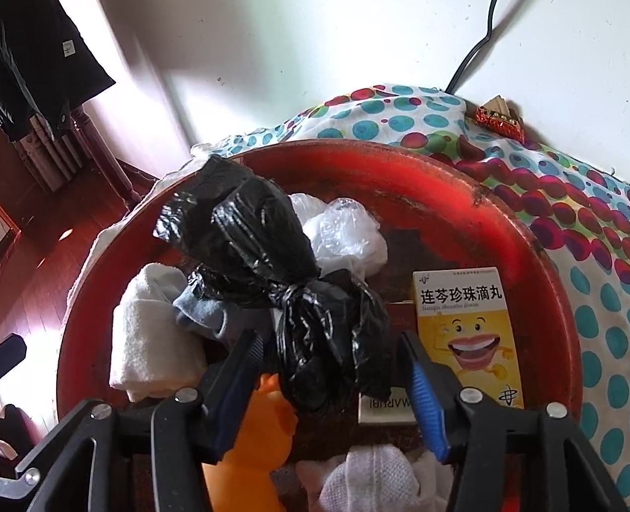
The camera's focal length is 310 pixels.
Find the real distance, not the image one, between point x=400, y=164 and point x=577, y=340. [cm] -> It comes to 17.1 cm.
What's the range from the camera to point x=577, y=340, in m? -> It's 0.108 m away.
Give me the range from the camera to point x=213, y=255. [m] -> Roughly 0.130 m.
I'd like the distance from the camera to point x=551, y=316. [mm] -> Point x=551, y=316 sits about 127 mm away.
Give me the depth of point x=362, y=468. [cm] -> Approximately 9.7 cm.
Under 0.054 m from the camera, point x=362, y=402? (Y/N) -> N
